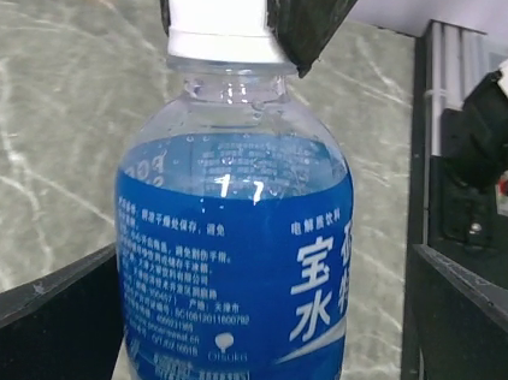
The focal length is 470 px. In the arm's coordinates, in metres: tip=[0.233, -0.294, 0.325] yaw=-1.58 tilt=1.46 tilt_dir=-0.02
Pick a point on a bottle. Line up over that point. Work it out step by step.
Bottle: at (234, 190)
Where the gripper would land: (271, 254)
Error right in the image ≈ -0.013 m
Error up in the image ≈ -0.013 m, ignoring height (the point only appears above the landing spot because of the viewpoint)
Image right, in the arm's axes = (cos(yaw), sin(yaw)) = (cos(-1.58), sin(-1.58)) = (-0.009, -1.000)
Image up, in the arm's axes = (-sin(yaw), cos(yaw)) = (1.000, -0.009)
Move = error right × image right + error up × image up = -0.013 × (-0.009, -1.000) + (-0.013) × (1.000, -0.009) = (-0.013, 0.013) m
Target = tip + move = (0.233, -0.294) + (-0.013, 0.013) = (0.220, -0.281) m
Distance to move = √((-0.013)² + 0.013²) = 0.018 m
Lined up already (within 0.02 m)? 0.018 < 0.02, so yes
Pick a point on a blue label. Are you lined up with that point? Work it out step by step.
Blue label: at (234, 280)
Where the gripper would land: (271, 254)
Error right in the image ≈ -0.012 m
Error up in the image ≈ -0.027 m
Image right, in the arm's axes = (cos(yaw), sin(yaw)) = (cos(-1.58), sin(-1.58)) = (-0.009, -1.000)
Image up, in the arm's axes = (-sin(yaw), cos(yaw)) = (1.000, -0.009)
Move = error right × image right + error up × image up = -0.012 × (-0.009, -1.000) + (-0.027) × (1.000, -0.009) = (-0.027, 0.012) m
Target = tip + move = (0.233, -0.294) + (-0.027, 0.012) = (0.206, -0.282) m
Distance to move = √((-0.027)² + 0.012²) = 0.030 m
Lined up (within 0.02 m)? 0.030 ≥ 0.02, so no
